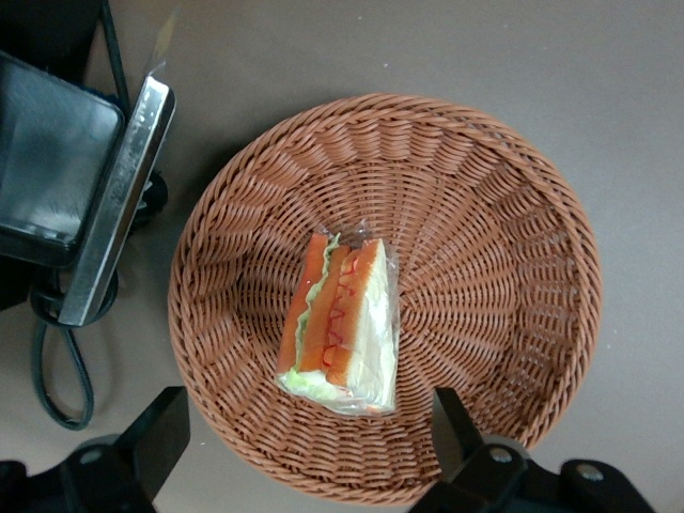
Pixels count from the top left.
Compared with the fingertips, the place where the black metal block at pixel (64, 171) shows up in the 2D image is higher.
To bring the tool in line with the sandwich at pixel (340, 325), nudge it right.
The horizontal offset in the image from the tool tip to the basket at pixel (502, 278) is 13.3 centimeters to the right.
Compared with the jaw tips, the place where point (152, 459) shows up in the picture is lower.
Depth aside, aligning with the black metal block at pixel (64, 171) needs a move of 15.9 centimeters to the left and 9.2 centimeters up.
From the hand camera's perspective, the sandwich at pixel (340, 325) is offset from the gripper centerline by 0.8 centimeters up.
